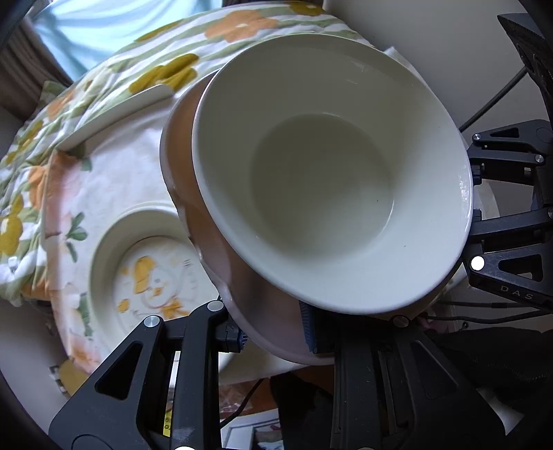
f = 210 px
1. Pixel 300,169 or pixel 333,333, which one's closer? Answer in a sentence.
The nearer one is pixel 333,333.
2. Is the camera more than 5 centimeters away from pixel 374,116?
Yep
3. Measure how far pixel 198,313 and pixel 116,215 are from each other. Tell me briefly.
Roughly 25.8 centimeters.
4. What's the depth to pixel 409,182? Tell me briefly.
Looks like 10.5 centimeters.
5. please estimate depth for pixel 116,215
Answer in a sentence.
It's roughly 23.7 centimeters from the lens.
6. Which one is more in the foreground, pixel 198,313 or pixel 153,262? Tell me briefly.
Looks like pixel 198,313.
